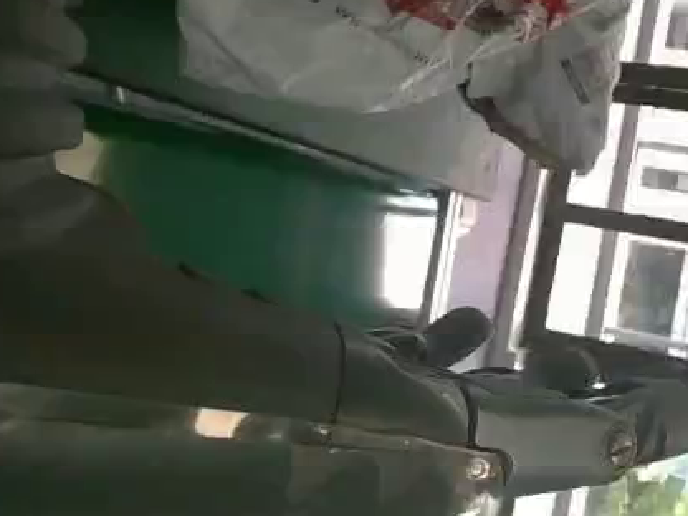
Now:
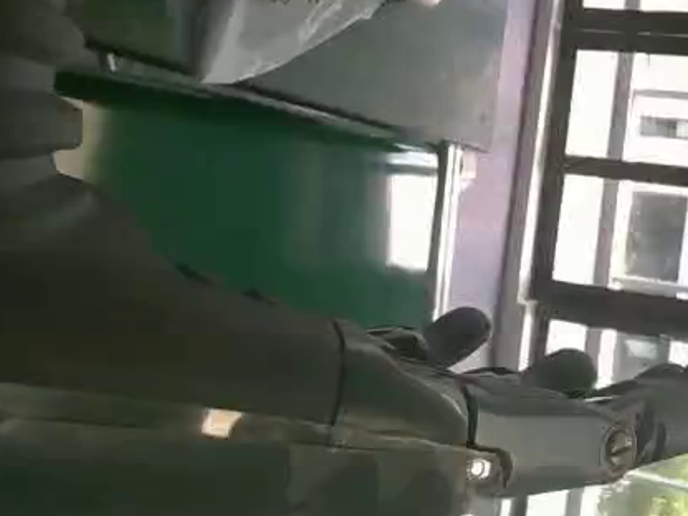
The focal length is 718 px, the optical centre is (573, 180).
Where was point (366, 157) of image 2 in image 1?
[366, 199]
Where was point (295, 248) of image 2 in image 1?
[286, 289]
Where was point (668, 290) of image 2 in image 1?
[661, 345]
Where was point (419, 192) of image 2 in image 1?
[417, 235]
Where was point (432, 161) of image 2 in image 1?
[432, 205]
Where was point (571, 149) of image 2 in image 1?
[572, 197]
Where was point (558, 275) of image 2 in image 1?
[550, 324]
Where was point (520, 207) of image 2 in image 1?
[516, 252]
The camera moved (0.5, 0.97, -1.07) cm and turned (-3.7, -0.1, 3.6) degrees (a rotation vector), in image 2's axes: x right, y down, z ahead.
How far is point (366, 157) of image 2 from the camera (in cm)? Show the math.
Match in image 1: (366, 199)
Lens distortion: small
With the camera's turn undone = (366, 199) rotated by (3.7, 0.1, -3.6) degrees = (368, 166)
Disparity in y = 166 - 157 = 9 px, too small to triangulate
Depth by eye ≈ 76.1 cm
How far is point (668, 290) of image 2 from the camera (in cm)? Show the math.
Match in image 1: (661, 345)
Lens distortion: small
With the camera's turn undone = (661, 345) rotated by (3.7, 0.1, -3.6) degrees = (670, 291)
Disparity in x = 670 - 668 = 2 px, too small to triangulate
Depth by eye ≈ 326.0 cm
